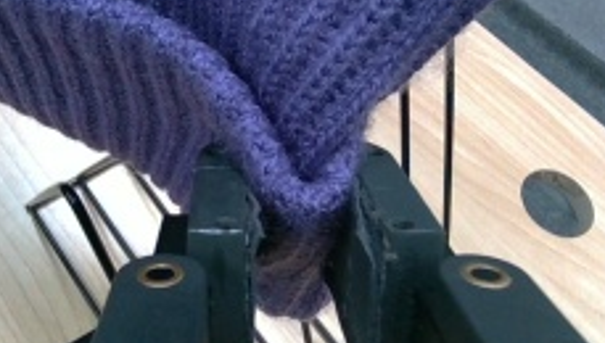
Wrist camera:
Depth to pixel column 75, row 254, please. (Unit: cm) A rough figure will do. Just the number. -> 31
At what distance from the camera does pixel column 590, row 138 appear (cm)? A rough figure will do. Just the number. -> 43
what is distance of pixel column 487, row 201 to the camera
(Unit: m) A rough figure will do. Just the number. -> 0.38
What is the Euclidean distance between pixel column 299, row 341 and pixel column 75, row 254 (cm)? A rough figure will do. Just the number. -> 13
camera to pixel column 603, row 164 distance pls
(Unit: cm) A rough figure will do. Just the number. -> 42
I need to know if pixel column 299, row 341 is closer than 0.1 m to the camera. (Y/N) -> N
